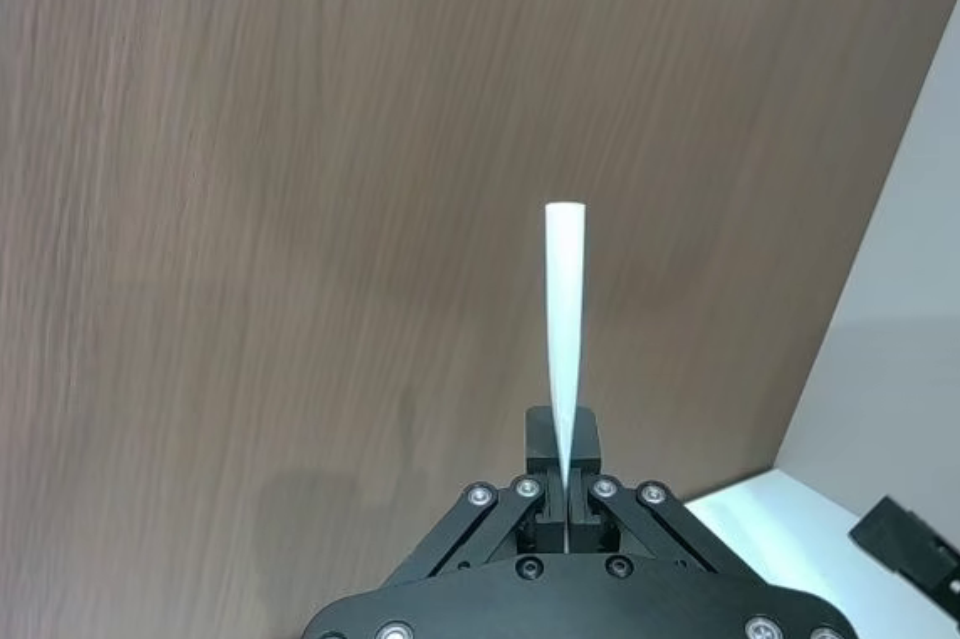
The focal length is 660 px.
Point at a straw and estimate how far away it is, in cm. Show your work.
Position in the image: (564, 329)
Endpoints: (565, 202), (565, 505)
Size in pixels = 505 - 202 = 303 px
Physical size ≈ 7.3 cm
Distance from the camera = focal length × physical size / size in pixels = 660 × 7.3 / 303 = 15.9 cm
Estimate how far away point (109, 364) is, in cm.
24.8
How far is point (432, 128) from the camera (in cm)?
30.7
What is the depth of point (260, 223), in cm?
26.9
